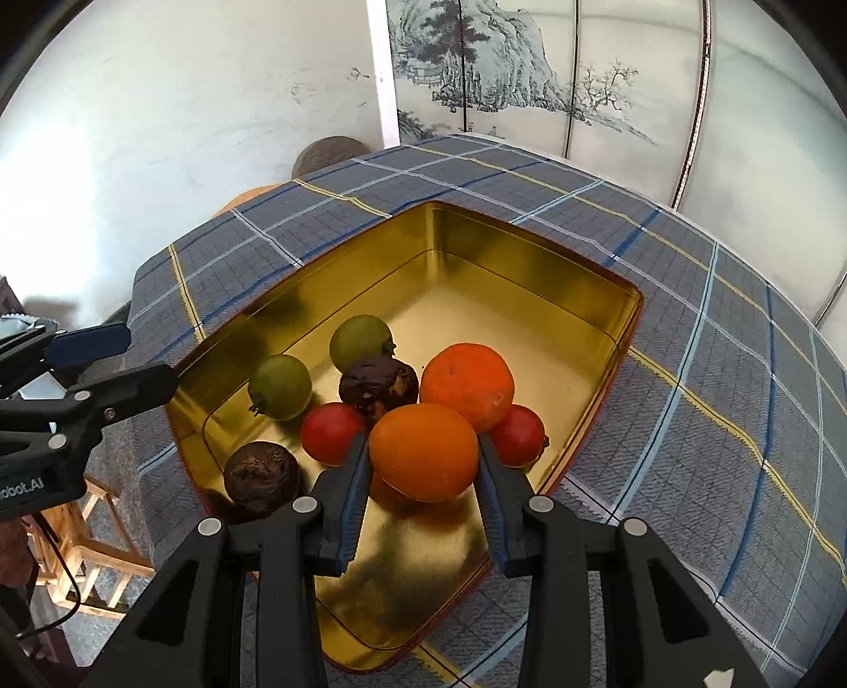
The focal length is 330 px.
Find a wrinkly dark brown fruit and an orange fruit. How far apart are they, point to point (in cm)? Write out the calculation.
Wrinkly dark brown fruit: pixel (375, 385), depth: about 14.7 cm
Orange fruit: pixel (469, 378), depth: about 12.4 cm
Gap in the image plane: about 4.0 cm
Depth gap = 14.7 - 12.4 = 2.3 cm
Total distance = sqrt(gap in the image plane^2 + depth gap^2) = sqrt(4.0^2 + 2.3^2) = 4.6 cm
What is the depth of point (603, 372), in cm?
18.1
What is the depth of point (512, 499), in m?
0.08
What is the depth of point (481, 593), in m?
0.12
